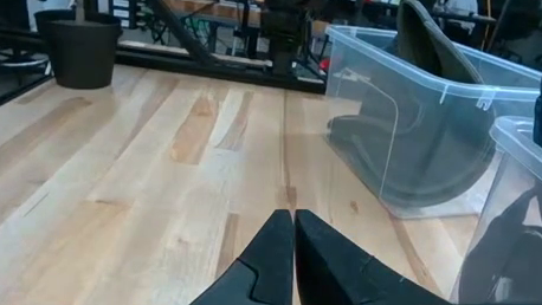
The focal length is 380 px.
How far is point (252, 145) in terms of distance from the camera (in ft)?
1.63

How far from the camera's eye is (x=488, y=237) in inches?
10.20

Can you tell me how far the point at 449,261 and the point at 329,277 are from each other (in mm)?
319

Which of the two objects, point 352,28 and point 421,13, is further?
point 352,28

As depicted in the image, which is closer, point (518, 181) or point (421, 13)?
point (518, 181)

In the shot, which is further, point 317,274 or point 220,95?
point 220,95

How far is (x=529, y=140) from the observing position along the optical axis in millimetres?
231

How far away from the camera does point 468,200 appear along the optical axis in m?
0.42

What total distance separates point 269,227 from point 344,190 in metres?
0.35

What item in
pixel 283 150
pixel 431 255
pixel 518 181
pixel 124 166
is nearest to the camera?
pixel 518 181

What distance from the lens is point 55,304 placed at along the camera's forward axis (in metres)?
0.24

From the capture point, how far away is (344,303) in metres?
0.07

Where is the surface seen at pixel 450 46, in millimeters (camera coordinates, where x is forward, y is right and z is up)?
(382, 175, 104)

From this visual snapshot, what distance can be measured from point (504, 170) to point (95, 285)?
0.28 meters

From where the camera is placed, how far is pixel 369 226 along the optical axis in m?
0.38

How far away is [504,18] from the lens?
168.68 inches

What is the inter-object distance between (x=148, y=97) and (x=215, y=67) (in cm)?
17.4

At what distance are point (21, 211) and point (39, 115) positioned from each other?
0.21 m

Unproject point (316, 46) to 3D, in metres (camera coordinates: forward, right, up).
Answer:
(0.746, 0.087, 0.202)

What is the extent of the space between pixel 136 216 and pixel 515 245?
0.28 meters

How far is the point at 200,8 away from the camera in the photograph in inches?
64.55

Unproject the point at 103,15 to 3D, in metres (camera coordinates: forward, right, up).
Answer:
(0.631, -0.275, 0.224)

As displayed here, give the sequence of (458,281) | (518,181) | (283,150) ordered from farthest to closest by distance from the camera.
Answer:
(283,150) > (458,281) > (518,181)
